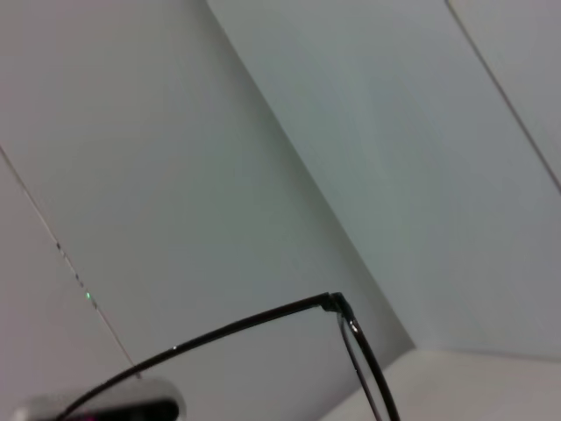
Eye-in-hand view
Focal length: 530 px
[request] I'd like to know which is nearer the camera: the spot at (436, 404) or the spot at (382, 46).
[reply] spot at (382, 46)
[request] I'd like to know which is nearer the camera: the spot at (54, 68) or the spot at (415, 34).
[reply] spot at (415, 34)
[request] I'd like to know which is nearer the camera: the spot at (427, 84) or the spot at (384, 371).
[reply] spot at (427, 84)
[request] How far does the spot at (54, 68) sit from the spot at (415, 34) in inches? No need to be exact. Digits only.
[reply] 19
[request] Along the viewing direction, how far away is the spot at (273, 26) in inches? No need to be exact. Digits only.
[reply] 28
